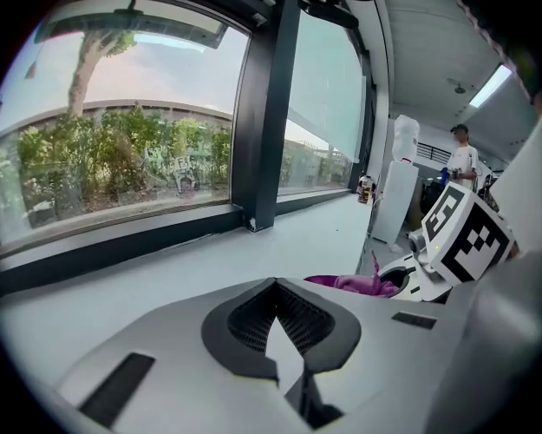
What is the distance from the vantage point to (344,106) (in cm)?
80.7

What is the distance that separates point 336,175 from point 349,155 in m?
0.458

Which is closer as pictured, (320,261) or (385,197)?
(320,261)

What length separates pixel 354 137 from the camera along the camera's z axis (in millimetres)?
1200

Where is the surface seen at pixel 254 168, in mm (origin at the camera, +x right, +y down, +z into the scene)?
(-38, -110, 288)

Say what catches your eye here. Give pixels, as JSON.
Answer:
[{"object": "dark upright window post", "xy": [269, 115]}, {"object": "person", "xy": [464, 158]}]

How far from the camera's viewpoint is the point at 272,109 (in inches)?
9.53

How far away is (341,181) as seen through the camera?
1.244 metres

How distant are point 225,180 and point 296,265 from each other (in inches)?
11.74

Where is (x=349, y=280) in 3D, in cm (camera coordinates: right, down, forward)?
(10.2, 8.4, 14.6)

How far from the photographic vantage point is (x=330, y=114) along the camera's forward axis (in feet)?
2.210

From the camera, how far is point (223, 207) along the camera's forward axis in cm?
33.9

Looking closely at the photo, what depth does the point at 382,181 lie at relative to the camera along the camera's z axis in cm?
191.2

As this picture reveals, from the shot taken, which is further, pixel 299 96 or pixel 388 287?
pixel 299 96

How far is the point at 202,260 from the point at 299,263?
0.186 metres

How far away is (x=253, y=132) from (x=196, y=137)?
0.147 meters

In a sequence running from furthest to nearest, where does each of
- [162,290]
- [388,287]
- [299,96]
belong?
1. [299,96]
2. [162,290]
3. [388,287]

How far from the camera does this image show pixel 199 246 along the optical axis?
25.3cm
